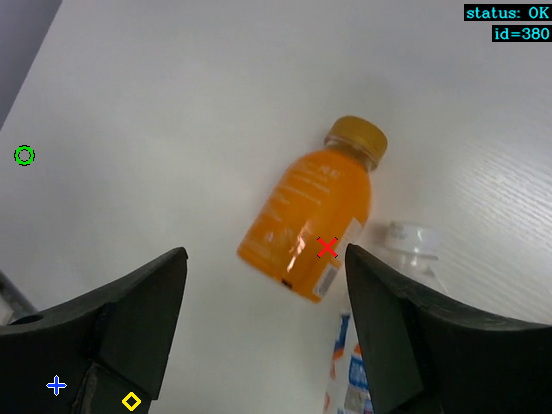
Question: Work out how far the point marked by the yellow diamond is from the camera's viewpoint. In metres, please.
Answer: 0.092 m

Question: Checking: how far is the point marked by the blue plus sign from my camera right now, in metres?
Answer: 0.062 m

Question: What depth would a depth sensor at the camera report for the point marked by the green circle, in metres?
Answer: 0.372 m

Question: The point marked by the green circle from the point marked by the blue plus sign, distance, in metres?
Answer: 0.402 m

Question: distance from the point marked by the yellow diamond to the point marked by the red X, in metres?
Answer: 0.129 m

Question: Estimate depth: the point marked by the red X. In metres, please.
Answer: 0.197 m

